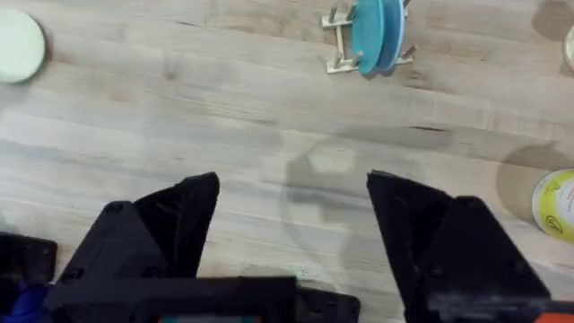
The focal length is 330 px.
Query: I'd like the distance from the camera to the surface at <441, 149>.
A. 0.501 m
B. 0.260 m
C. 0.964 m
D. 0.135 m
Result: A. 0.501 m
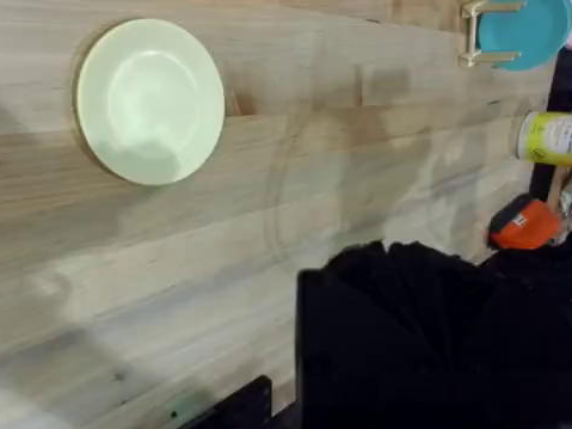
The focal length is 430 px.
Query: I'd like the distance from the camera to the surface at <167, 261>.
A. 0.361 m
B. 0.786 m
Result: A. 0.361 m
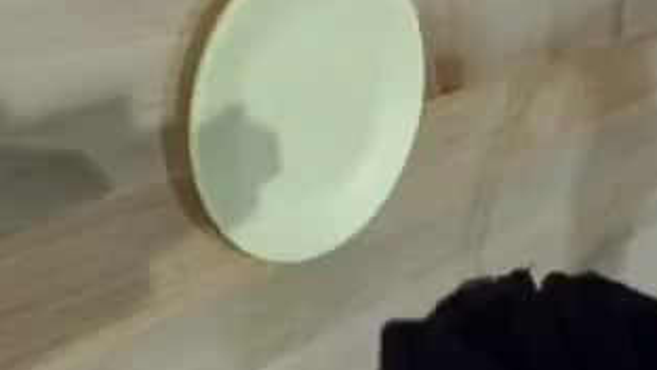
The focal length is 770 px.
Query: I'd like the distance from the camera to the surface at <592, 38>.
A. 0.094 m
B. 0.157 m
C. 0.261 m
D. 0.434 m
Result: D. 0.434 m
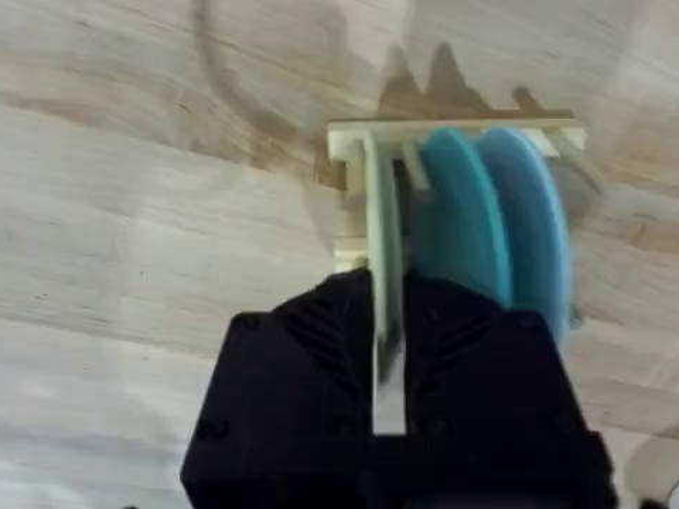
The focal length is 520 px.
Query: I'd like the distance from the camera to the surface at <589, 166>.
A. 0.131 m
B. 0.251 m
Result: B. 0.251 m
